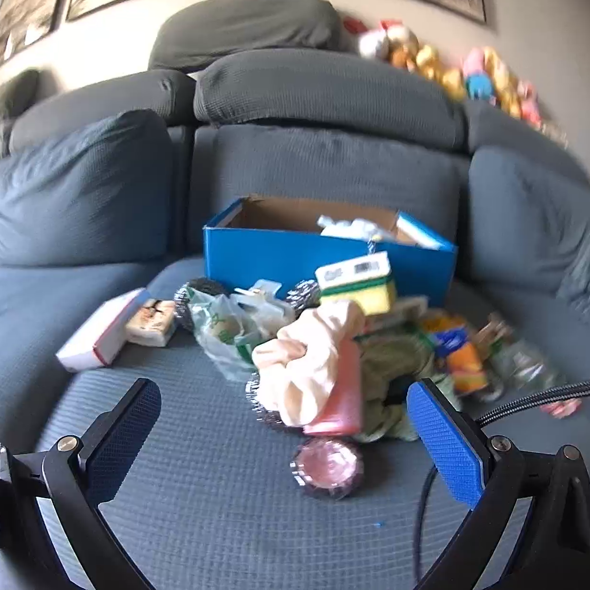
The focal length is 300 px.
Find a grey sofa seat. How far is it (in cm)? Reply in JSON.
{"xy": [202, 509], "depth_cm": 16.2}
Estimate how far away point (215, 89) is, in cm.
58.1
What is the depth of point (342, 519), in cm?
15.9
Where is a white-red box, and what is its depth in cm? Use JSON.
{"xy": [101, 332], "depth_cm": 29.9}
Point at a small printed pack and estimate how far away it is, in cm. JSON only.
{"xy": [151, 322], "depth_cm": 33.7}
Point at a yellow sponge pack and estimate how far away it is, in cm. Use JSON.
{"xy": [359, 284], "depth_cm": 27.4}
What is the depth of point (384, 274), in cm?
27.4
